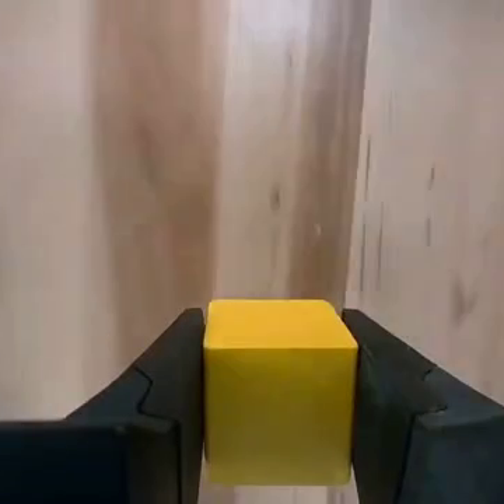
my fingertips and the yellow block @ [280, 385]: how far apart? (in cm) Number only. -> 3.0
